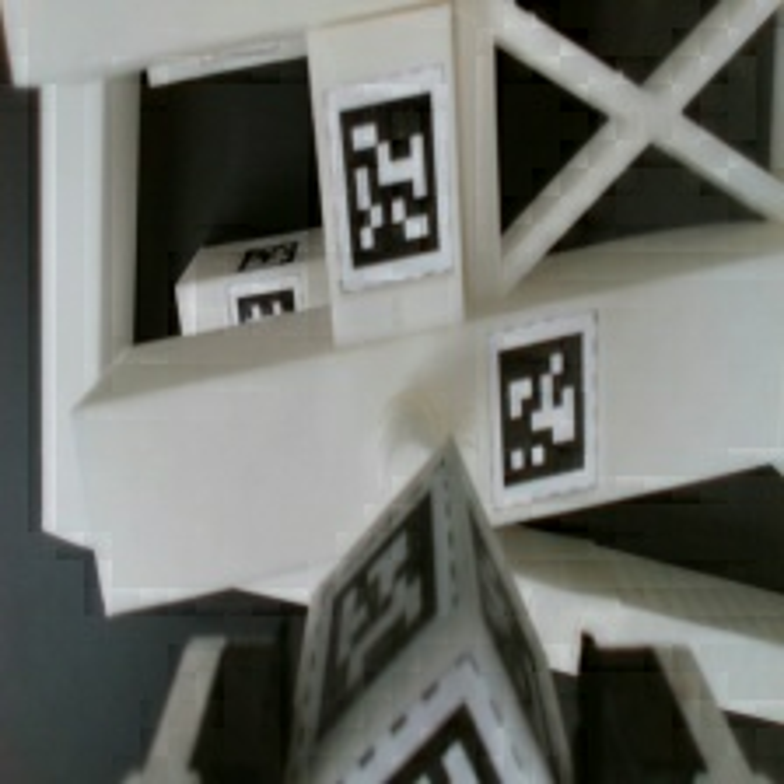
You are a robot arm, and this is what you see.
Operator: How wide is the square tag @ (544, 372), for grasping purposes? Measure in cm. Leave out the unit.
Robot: 2.3
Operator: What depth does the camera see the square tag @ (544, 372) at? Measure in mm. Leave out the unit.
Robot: 126
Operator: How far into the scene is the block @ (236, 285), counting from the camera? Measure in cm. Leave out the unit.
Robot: 18.4
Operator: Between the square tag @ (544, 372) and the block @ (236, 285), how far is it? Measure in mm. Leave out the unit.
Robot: 106
